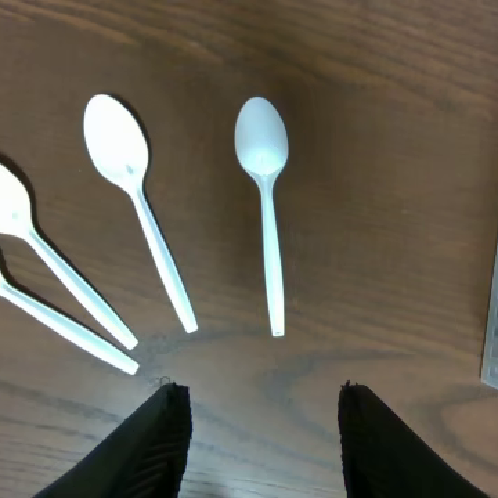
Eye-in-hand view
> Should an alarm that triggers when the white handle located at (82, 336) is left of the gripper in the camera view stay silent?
no
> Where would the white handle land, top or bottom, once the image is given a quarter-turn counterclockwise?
bottom
